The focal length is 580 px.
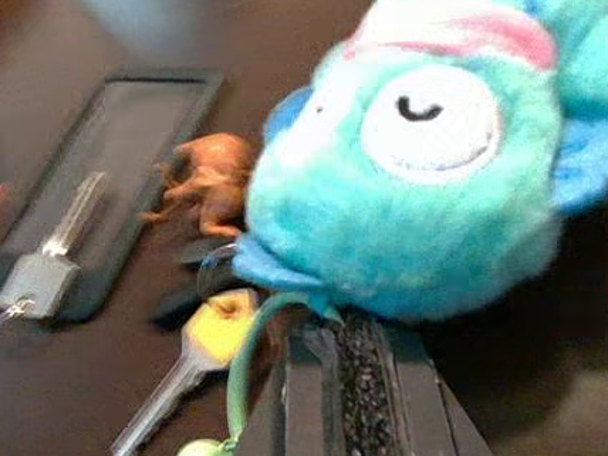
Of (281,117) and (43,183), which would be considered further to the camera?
(43,183)

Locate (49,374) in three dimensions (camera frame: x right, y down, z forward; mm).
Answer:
(-74, 43, 163)

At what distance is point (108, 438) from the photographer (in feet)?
0.455

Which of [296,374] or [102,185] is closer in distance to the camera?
[296,374]

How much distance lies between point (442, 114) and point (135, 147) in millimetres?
161

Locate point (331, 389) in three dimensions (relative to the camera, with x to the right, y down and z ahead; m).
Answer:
(0.004, 0.023, 0.082)

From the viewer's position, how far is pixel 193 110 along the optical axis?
9.20 inches

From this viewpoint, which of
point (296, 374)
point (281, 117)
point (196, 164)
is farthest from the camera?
point (196, 164)

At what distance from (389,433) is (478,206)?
4.1cm

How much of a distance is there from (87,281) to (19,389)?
3.8cm

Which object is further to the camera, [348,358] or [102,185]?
[102,185]

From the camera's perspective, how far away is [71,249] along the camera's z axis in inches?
7.94

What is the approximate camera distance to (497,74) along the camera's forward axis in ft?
0.340

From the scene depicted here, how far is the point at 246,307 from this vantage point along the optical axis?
0.147 m

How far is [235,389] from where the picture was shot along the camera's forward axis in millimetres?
129

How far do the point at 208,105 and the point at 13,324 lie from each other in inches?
4.28

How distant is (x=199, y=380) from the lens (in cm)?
14.0

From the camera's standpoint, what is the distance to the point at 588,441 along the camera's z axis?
0.106 metres

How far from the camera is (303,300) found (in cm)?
10.3

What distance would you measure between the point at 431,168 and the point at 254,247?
0.035 m

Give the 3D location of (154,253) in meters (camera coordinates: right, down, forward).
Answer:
(-0.047, 0.008, 0.180)

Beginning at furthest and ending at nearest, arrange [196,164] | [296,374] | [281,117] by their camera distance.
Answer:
[196,164] > [281,117] > [296,374]
